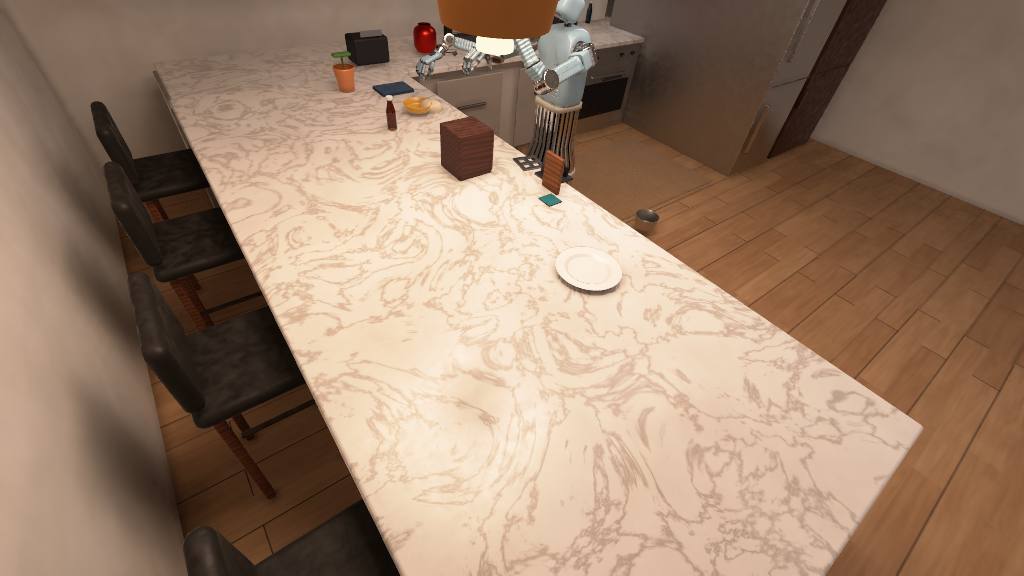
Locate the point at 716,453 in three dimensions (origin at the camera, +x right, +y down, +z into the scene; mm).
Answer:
(556, 450, 1200)

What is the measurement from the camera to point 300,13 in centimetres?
354.1

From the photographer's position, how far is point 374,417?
119.7 centimetres

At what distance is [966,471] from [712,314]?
6.136 feet

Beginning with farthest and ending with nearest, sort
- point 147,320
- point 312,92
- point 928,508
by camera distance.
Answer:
point 312,92 → point 928,508 → point 147,320

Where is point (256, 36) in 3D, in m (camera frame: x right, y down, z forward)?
(-2.002, -1.971, 3.456)

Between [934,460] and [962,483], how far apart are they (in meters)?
0.130

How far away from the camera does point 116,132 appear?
84.63 inches

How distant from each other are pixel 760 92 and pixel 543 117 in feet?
8.084

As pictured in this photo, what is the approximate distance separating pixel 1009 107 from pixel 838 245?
215.4 centimetres

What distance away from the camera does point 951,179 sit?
172.08 inches

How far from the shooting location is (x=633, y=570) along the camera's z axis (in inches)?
38.57

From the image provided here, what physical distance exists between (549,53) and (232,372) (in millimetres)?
2054

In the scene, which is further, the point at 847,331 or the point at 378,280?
the point at 847,331

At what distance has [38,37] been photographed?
2.788 m

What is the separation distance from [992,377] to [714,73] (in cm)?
305.7

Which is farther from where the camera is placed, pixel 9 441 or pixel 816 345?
pixel 816 345

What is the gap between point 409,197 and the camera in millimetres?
1991

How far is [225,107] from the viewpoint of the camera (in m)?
2.510

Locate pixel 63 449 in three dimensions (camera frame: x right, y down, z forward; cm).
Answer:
(-121.8, 43.9, 119.8)

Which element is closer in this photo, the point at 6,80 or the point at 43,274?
the point at 43,274

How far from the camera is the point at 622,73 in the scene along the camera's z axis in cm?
453.5

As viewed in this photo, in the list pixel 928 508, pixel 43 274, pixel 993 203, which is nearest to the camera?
pixel 43 274
